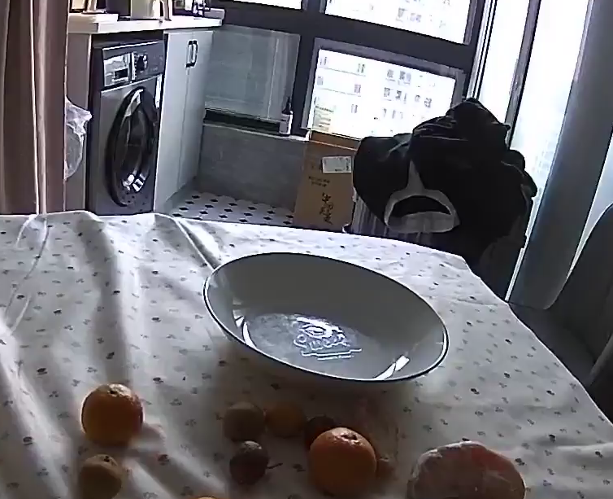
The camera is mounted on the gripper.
The camera is separated from the spot at pixel <492, 325> by 59.9 centimetres.
Looking at the spot at pixel <583, 265> and the spot at pixel <410, 322>, the camera sits closer to the spot at pixel <410, 322>.
The range from the camera to the spot at pixel <410, 37> is 271.7 centimetres.
Taking depth into account, the spot at pixel <583, 265> and the spot at pixel <141, 250> are 110.8 centimetres apart.
The spot at pixel <410, 37> lies at a distance from the spot at pixel <492, 325> of about 239.9 centimetres.
In camera coordinates, the spot at pixel <141, 250> has a depth of 59.4 centimetres.
Measured point to point, the spot at pixel <410, 322> and the spot at pixel <208, 406> are 20.0 centimetres apart.
